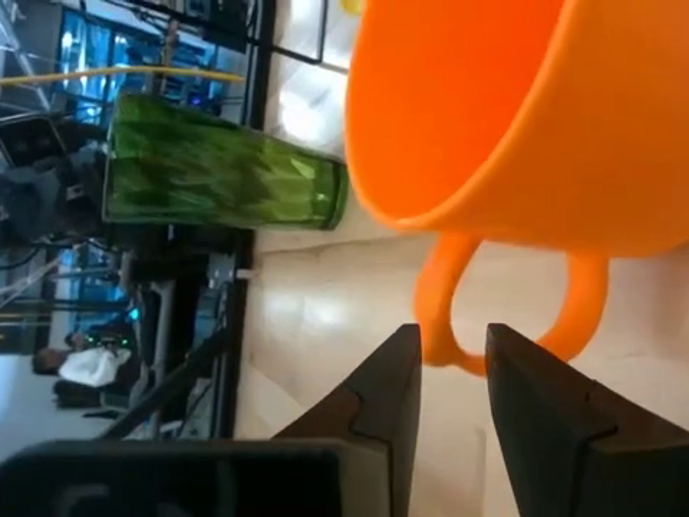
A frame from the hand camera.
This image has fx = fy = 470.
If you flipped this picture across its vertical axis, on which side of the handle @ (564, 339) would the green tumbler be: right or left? right
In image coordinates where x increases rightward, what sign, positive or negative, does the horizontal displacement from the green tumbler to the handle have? positive
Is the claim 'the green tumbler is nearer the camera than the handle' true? no
